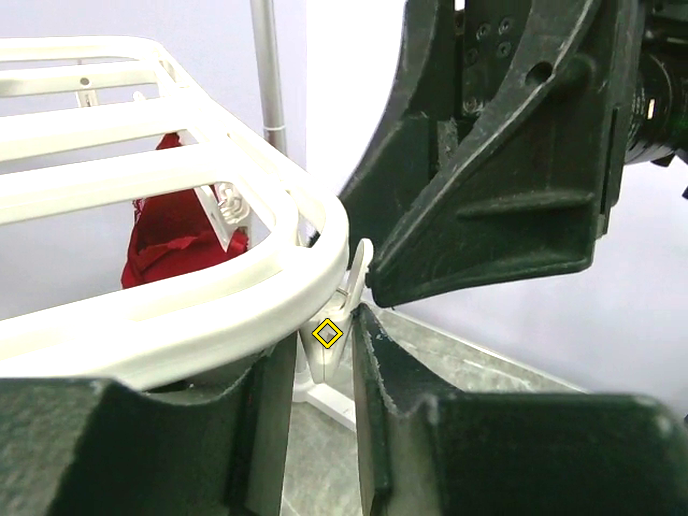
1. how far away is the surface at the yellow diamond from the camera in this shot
Its depth is about 13.5 centimeters.
